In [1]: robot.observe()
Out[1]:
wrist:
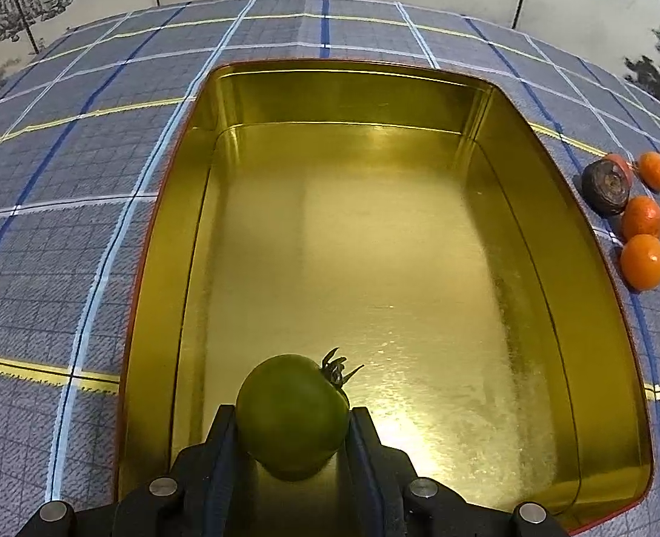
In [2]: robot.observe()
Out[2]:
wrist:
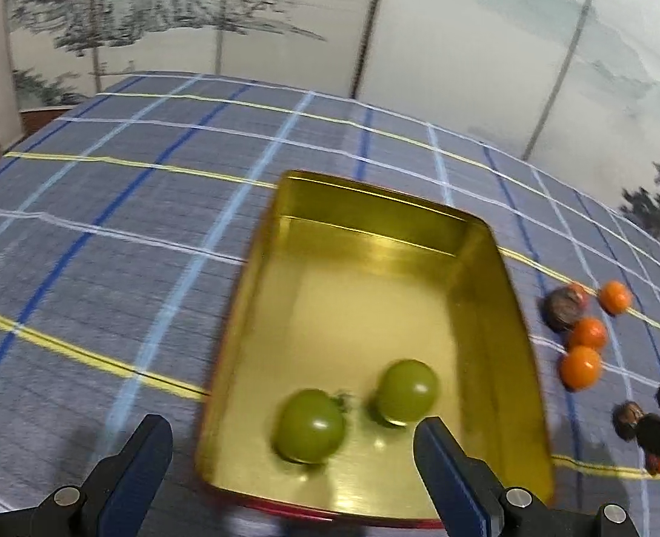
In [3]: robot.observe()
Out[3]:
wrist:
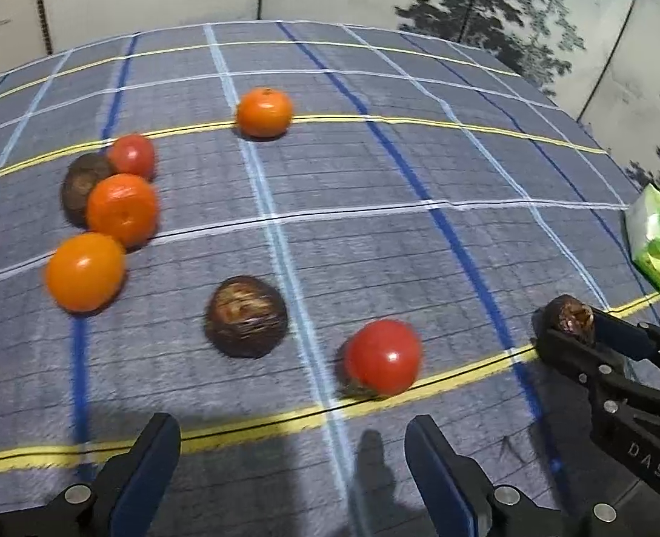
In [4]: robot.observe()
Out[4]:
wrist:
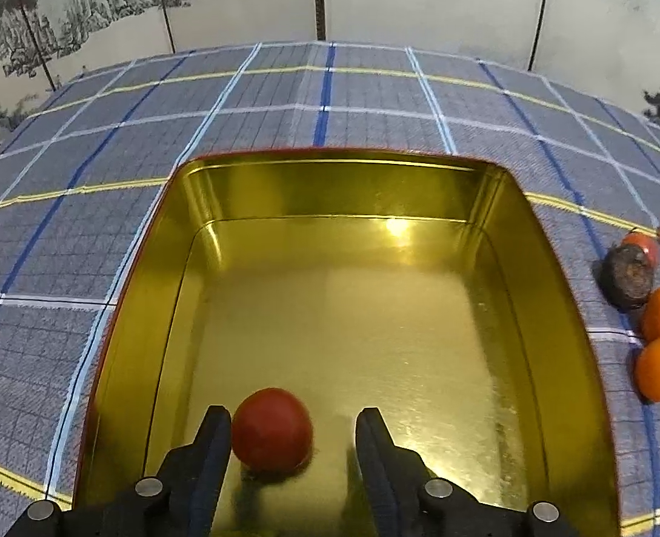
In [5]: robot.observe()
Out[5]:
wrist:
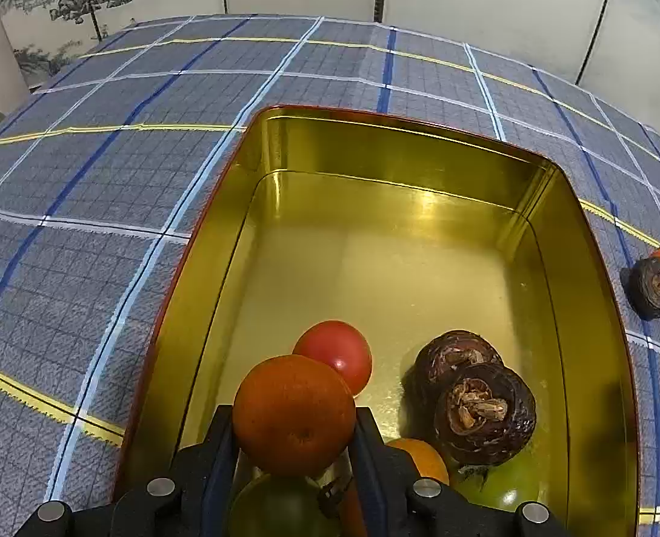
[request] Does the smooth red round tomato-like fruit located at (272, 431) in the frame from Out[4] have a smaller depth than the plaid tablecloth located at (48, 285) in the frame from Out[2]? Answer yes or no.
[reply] Yes.
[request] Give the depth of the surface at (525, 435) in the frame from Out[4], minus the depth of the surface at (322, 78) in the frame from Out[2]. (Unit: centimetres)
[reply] -77.4 centimetres.
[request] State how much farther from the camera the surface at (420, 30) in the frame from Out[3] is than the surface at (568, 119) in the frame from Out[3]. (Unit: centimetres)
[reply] 29.9 centimetres.
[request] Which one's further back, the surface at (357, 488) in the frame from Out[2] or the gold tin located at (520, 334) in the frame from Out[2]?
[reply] The gold tin located at (520, 334) in the frame from Out[2].
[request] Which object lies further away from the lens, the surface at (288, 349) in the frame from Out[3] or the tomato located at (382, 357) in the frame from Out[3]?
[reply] The surface at (288, 349) in the frame from Out[3].
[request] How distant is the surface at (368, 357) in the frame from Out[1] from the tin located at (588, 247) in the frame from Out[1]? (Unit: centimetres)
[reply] 11.0 centimetres.
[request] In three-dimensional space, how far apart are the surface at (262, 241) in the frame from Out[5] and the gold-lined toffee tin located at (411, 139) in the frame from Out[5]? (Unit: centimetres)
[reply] 9.9 centimetres.
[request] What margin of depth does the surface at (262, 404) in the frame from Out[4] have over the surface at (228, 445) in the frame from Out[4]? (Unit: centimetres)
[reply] 2.0 centimetres.
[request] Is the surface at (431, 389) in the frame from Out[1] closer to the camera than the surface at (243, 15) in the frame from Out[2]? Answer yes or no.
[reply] Yes.
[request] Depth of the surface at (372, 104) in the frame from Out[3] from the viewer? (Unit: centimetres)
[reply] 31.8 centimetres.
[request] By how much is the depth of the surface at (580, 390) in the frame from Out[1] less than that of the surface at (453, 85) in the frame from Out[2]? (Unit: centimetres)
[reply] 70.0 centimetres.
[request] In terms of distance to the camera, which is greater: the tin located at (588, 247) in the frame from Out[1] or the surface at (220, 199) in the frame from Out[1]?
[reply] The surface at (220, 199) in the frame from Out[1].
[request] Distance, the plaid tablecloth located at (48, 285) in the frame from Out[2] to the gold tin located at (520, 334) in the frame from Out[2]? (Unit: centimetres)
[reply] 33.2 centimetres.
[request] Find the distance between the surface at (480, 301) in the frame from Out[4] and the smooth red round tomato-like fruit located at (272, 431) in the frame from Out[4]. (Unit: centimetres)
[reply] 12.6 centimetres.
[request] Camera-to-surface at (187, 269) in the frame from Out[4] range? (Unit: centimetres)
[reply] 18.8 centimetres.
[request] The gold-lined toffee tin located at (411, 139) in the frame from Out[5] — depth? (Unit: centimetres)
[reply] 19.5 centimetres.
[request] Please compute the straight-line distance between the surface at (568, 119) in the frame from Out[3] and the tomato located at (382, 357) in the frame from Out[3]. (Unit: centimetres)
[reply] 57.6 centimetres.
